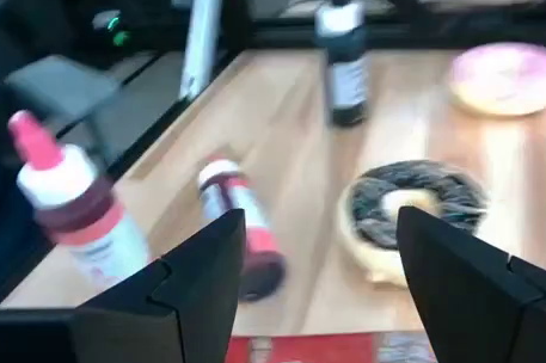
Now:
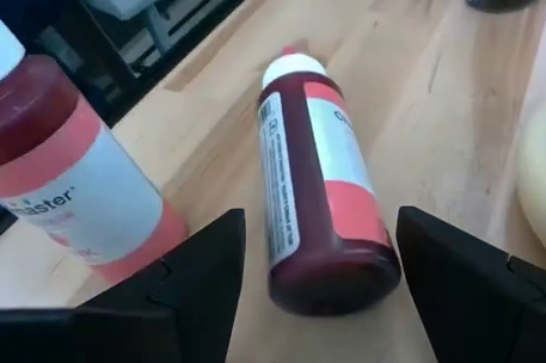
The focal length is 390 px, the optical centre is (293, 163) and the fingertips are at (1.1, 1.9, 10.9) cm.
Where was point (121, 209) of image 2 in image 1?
[130, 253]
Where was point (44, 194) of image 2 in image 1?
[97, 244]
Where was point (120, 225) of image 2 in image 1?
[129, 262]
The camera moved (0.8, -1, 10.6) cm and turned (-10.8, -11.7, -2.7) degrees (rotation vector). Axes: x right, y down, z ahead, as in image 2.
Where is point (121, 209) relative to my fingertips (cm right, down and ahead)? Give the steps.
Match in image 1: (130, 253)
Lens distortion: small
Corrected for the turn = (130, 253) rotated by (10.8, 11.7, 2.7) degrees = (218, 169)
Parallax in x = 218 - 121 = 97 px
Pixels from centre = 218 - 293 = -75 px
Depth = (focal length * move right - pixels from centre * move ahead) / parallax = (390 * 0.8 - (-75) * 10.6) / 97 = (312 - (-795)) / 97 = 1107 / 97 = 11.4 cm
Right of the camera = (x - centre x) * depth / focal length = (121 - 293) * 11.4 / 390 = -5.0 cm
Down from the camera = (y - centre y) * depth / focal length = (209 - 163) * 11.4 / 390 = 1.3 cm
Offset = (right, down, depth) - fingertips = (-5.0, 1.3, 11.4) - (1.1, 1.9, 10.9) = (-6.1, -0.6, 0.5) cm
Between the fingers? no
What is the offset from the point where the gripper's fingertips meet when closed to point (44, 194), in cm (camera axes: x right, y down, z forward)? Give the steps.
Match in image 1: (97, 244)
Lens distortion: small
Corrected for the turn = (97, 244) rotated by (10.8, 11.7, 2.7) degrees = (190, 159)
Parallax in x = 190 - 44 = 146 px
Pixels from centre = 190 - 293 = -103 px
Depth = (focal length * move right - pixels from centre * move ahead) / parallax = (390 * 0.8 - (-103) * 10.6) / 146 = (312 - (-1091.8)) / 146 = 1403.8 / 146 = 9.6 cm
Right of the camera = (x - centre x) * depth / focal length = (44 - 293) * 9.6 / 390 = -6.1 cm
Down from the camera = (y - centre y) * depth / focal length = (194 - 163) * 9.6 / 390 = 0.8 cm
Offset = (right, down, depth) - fingertips = (-6.1, 0.8, 9.6) - (1.1, 1.9, 10.9) = (-7.2, -1.1, -1.3) cm
Between the fingers? no
